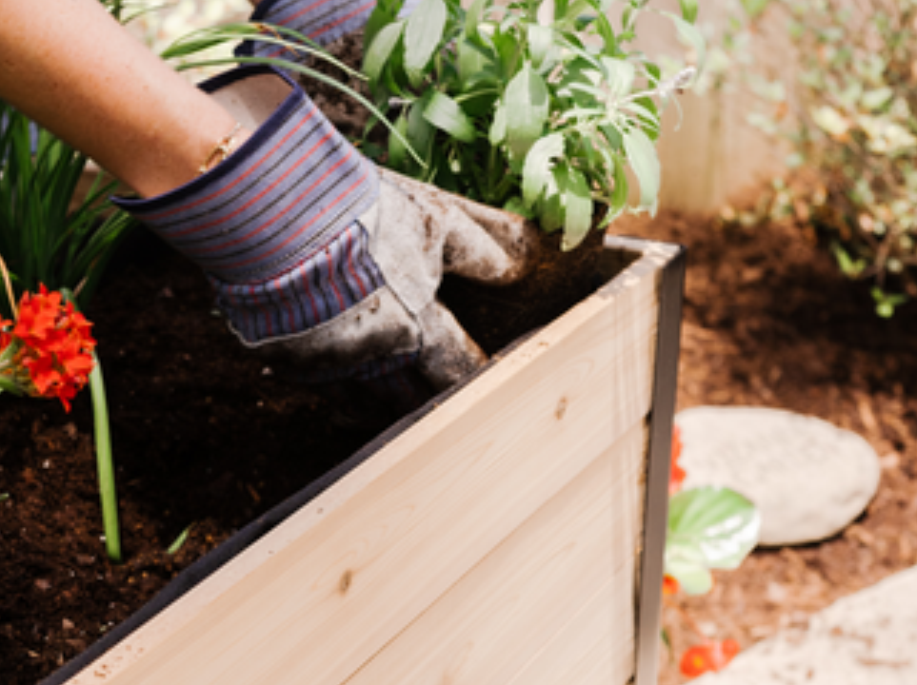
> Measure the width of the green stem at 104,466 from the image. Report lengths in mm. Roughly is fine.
10 mm
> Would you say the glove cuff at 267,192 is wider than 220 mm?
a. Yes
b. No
b. No
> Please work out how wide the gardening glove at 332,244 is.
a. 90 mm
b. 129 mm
b. 129 mm
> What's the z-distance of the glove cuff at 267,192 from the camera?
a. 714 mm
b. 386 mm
a. 714 mm
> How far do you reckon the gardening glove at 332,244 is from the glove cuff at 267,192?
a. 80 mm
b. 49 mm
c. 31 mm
b. 49 mm
